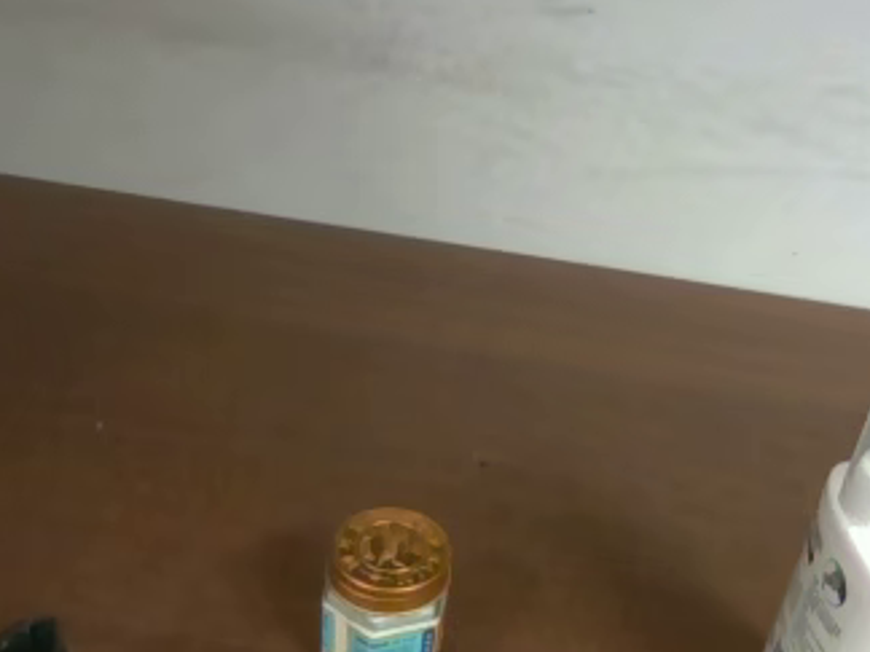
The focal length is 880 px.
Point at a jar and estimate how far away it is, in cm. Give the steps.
Location: (390, 562)
Edges: (325, 591), (444, 608)
Apparent size = √((444 - 325)² + (608 - 591)²) = 120 px
True size ≈ 3.8 cm
Distance from the camera = focal length × true size / apparent size = 880 × 3.8 / 120 = 27.9 cm
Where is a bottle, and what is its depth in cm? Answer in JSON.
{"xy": [868, 588], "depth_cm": 23.1}
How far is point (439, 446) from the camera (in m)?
0.422
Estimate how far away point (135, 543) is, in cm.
34.1
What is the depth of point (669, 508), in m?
0.401
